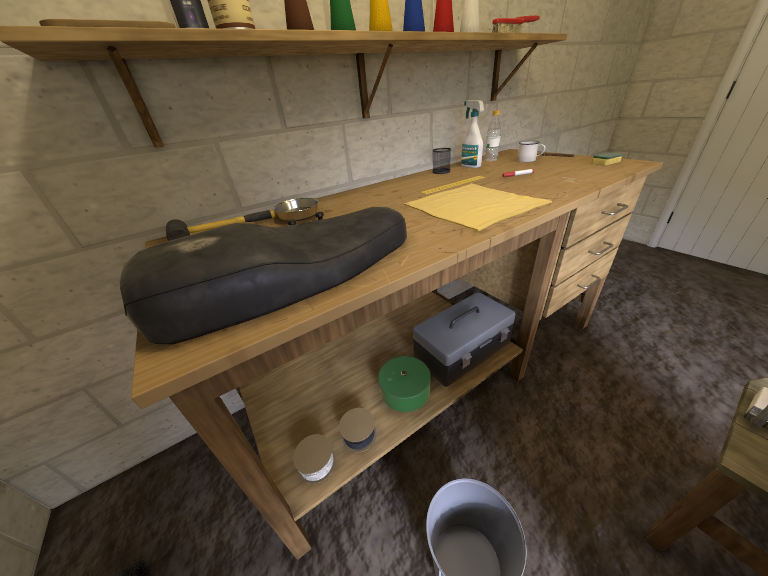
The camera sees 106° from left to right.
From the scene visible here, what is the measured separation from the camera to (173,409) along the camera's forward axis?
1207 millimetres

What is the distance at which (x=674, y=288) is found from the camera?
188.5cm

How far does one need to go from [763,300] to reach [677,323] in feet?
2.054

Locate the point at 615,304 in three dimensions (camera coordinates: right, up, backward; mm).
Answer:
(1437, -102, -1803)

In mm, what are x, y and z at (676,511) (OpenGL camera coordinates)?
(778, -594, -773)

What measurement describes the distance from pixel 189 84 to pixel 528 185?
112.7 centimetres

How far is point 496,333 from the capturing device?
1192mm

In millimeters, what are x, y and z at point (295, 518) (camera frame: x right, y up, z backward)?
(-253, -659, -831)

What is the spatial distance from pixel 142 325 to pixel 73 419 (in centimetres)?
97.4

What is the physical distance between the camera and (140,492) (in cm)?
112.6

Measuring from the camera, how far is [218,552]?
37.50 inches

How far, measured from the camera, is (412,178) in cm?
129.6

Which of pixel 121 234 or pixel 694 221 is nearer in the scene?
pixel 121 234

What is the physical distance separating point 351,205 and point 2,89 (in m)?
0.855

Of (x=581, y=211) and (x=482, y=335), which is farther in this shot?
(x=482, y=335)

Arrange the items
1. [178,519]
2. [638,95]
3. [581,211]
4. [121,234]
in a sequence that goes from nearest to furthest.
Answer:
[121,234] < [581,211] < [178,519] < [638,95]

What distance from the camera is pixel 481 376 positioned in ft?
3.869

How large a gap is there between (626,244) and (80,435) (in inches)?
138.31

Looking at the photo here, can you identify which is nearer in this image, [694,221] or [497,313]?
[497,313]

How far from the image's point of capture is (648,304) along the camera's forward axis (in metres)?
1.778

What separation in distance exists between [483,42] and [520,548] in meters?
1.591

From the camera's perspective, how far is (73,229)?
32.14 inches

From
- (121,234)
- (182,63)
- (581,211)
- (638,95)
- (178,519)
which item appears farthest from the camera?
(638,95)
